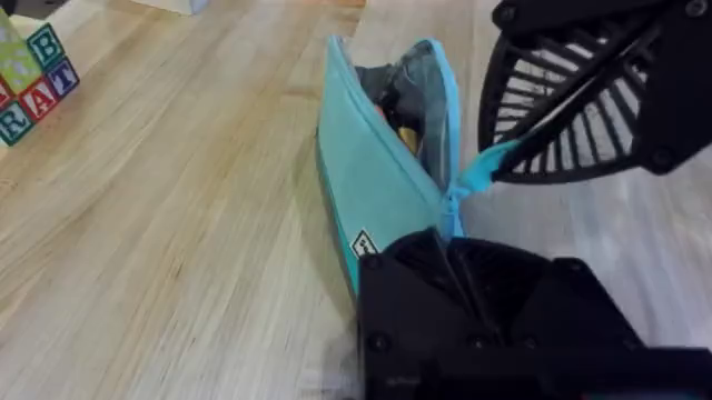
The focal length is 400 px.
Please tell me the depth of the bag at pixel (378, 190) as seen from the camera.
(1) 21.1 centimetres
(2) 54.7 centimetres
(3) 34.0 centimetres
-> (1) 21.1 centimetres
Give the depth of the point at (688, 45) relative to the camera.
(1) 19.2 centimetres
(2) 12.9 centimetres
(3) 8.7 centimetres
-> (2) 12.9 centimetres
For my depth test, please say which of the point at (211, 117) and the point at (493, 101) is the farther object.
(1) the point at (211, 117)
(2) the point at (493, 101)
-> (1) the point at (211, 117)
